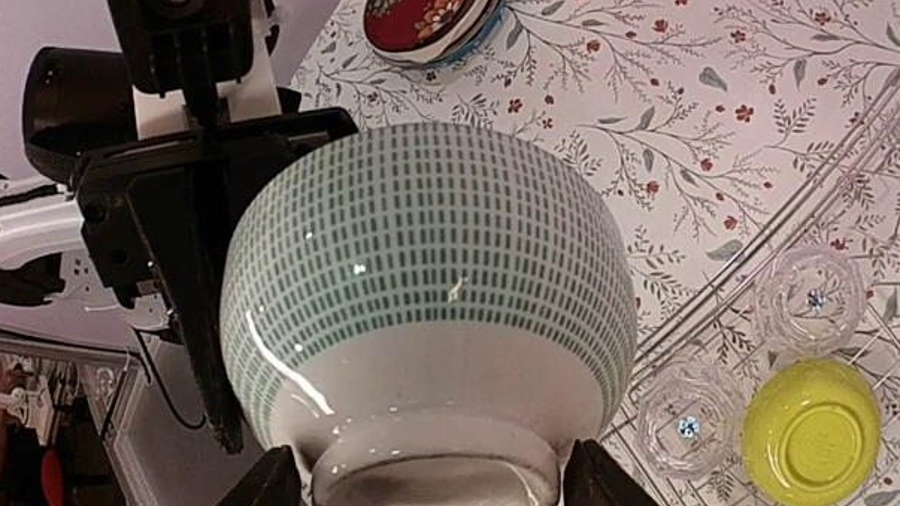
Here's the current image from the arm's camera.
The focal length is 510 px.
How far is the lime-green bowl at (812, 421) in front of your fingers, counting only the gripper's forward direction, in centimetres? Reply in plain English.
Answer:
The fingertips would draw even with the lime-green bowl at (812, 421) after a forward move of 9.7 centimetres.
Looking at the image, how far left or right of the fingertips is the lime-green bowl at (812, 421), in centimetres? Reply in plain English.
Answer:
Taken left-right from the claw, the lime-green bowl at (812, 421) is located 24.8 centimetres right.
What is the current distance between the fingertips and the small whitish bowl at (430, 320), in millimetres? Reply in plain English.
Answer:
The distance from the fingertips to the small whitish bowl at (430, 320) is 35 millimetres.
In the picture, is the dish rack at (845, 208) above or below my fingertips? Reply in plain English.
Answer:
The dish rack at (845, 208) appears above the fingertips in the picture.
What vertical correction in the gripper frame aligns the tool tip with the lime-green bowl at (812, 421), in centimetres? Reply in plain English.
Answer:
The up/down move of the end effector in its own frame that lines it up with the lime-green bowl at (812, 421) is 13.8 centimetres down.
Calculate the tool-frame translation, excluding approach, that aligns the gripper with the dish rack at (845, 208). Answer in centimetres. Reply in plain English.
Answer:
Aligning the claw with the dish rack at (845, 208) in the gripper frame takes 34.0 centimetres right and 4.6 centimetres down.
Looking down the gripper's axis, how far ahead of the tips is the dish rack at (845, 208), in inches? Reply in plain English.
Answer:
The axial distance from the jaws to the dish rack at (845, 208) is 8.7 inches.
